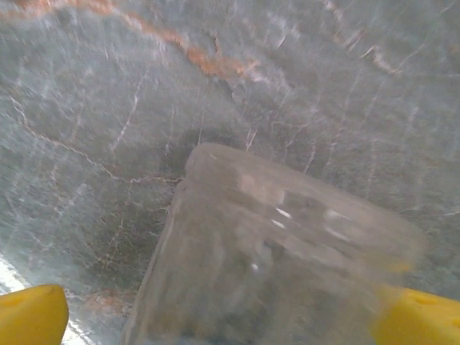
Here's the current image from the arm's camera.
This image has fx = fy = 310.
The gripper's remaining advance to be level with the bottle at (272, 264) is 0.9 in.
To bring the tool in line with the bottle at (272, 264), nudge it right.
